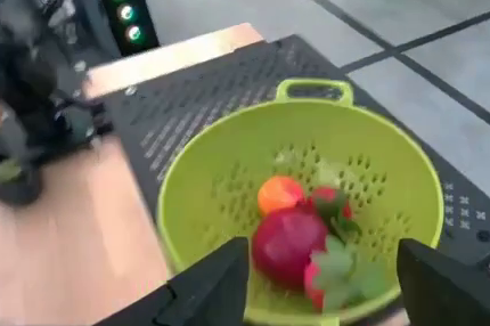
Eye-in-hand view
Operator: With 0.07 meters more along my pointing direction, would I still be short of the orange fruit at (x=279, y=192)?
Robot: yes
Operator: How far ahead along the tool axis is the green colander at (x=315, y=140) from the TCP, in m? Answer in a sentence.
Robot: Projected onto the approach axis, the distance from the fingertips to the green colander at (x=315, y=140) comes to 0.163 meters.
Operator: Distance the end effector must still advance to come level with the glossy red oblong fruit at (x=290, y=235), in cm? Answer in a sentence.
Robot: In the pointing direction, the distance still to close between the jaws and the glossy red oblong fruit at (x=290, y=235) is 9.0 centimeters.
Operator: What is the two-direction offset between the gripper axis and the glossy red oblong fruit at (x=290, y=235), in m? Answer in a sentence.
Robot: To line the gripper up with the glossy red oblong fruit at (x=290, y=235) in its own frame, it should move 0.012 meters to the left and 0.040 meters down.
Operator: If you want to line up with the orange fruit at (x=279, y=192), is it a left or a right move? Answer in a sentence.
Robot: The lateral correction needed for the orange fruit at (x=279, y=192) is to the left.
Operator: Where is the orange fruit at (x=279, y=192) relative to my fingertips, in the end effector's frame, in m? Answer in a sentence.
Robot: Using the gripper's own axes, the move from the fingertips to the orange fruit at (x=279, y=192) is 0.019 meters to the left, 0.028 meters down and 0.128 meters forward.
